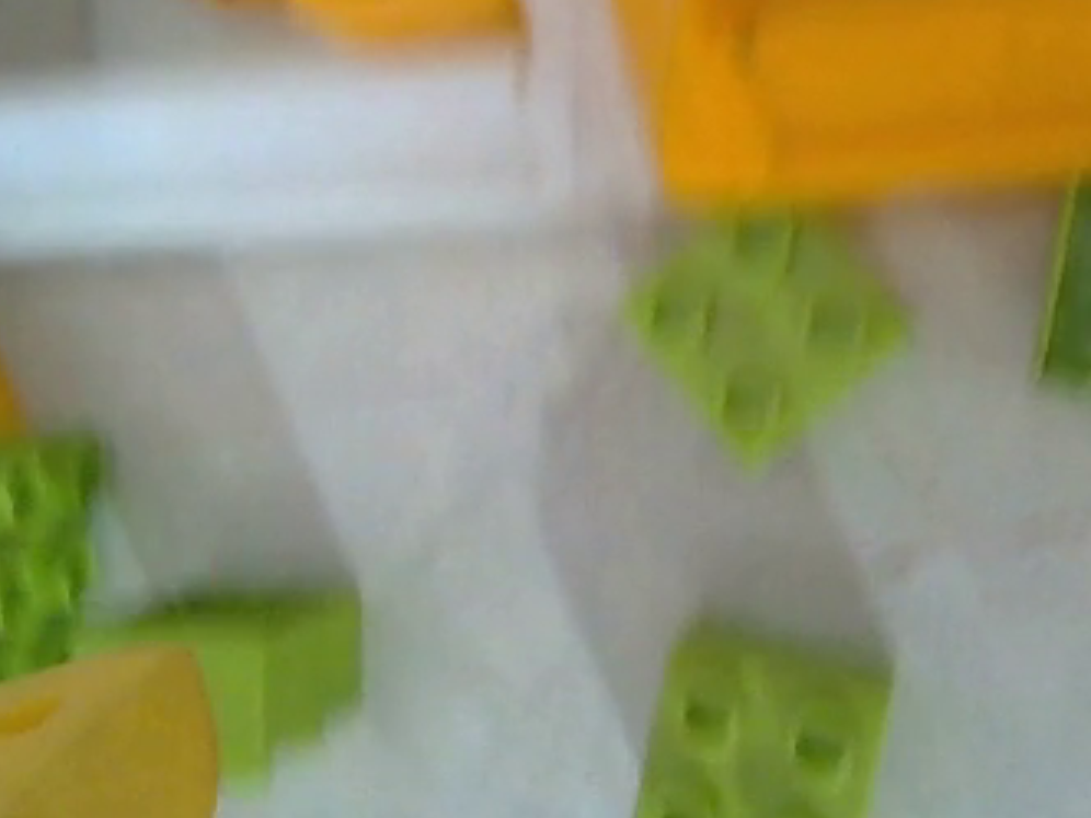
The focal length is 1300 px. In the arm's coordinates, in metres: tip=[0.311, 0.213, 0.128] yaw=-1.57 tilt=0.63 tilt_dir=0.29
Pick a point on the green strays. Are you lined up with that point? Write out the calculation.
Green strays: at (764, 320)
Going straight down, the gripper lands at: (837, 551)
Gap right in the image ≈ -0.008 m
Gap up in the image ≈ 0.034 m
Image right, in the arm's axes = (cos(yaw), sin(yaw)) = (cos(-1.57), sin(-1.57)) = (0.001, -1.000)
Image up, in the arm's axes = (-sin(yaw), cos(yaw)) = (1.000, 0.001)
Move = gap right × image right + gap up × image up = -0.008 × (0.001, -1.000) + 0.034 × (1.000, 0.001) = (0.034, 0.008) m
Target = tip + move = (0.311, 0.213) + (0.034, 0.008) = (0.345, 0.221) m
Distance to move = √(0.034² + 0.008²) = 0.035 m
Lined up (within 0.02 m)? 0.035 ≥ 0.02, so no
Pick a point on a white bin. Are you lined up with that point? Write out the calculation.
White bin: at (231, 139)
Going straight down, the gripper lands at: (837, 551)
Gap right in the image ≈ -0.080 m
Gap up in the image ≈ 0.059 m
Image right, in the arm's axes = (cos(yaw), sin(yaw)) = (cos(-1.57), sin(-1.57)) = (0.001, -1.000)
Image up, in the arm's axes = (-sin(yaw), cos(yaw)) = (1.000, 0.001)
Move = gap right × image right + gap up × image up = -0.080 × (0.001, -1.000) + 0.059 × (1.000, 0.001) = (0.059, 0.080) m
Target = tip + move = (0.311, 0.213) + (0.059, 0.080) = (0.370, 0.293) m
Distance to move = √(0.059² + 0.080²) = 0.099 m
Lined up (within 0.02 m)? 0.099 ≥ 0.02, so no
